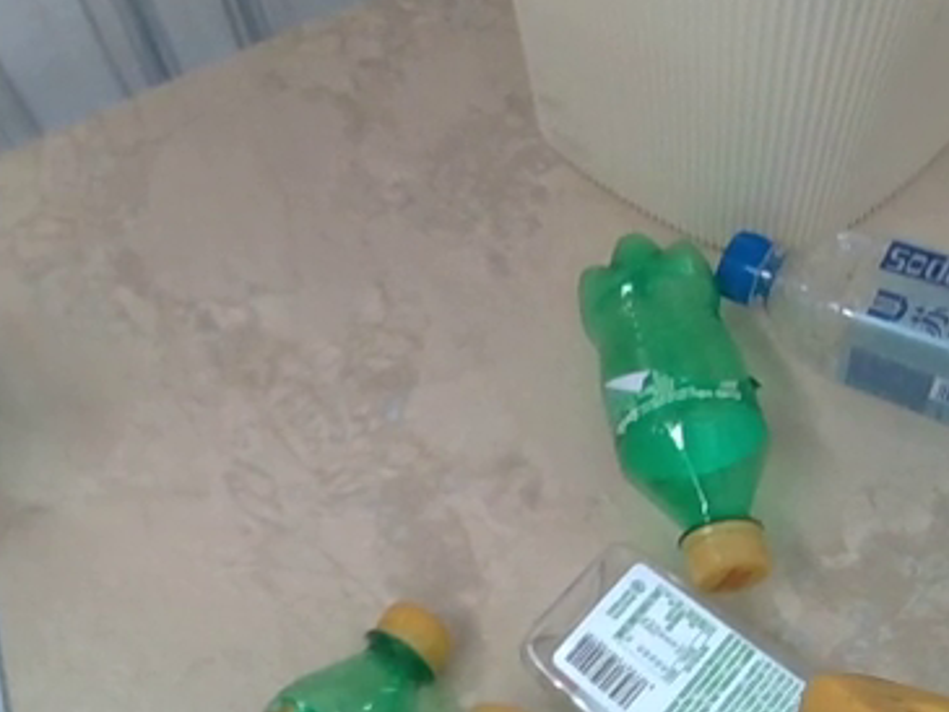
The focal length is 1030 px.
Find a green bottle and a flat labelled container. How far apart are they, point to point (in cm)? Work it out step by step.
Green bottle: at (679, 398), depth ≈ 40.6 cm
Flat labelled container: at (679, 702), depth ≈ 35.5 cm
Difference in the image plane ≈ 10.5 cm
Depth difference = 40.6 − 35.5 = 5.1 cm
Distance = √(difference in the image plane² + depth difference²) = √(10.5² + 5.1²) = 11.7 cm
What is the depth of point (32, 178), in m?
0.68
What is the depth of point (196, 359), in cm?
55.1
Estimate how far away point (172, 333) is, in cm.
56.7
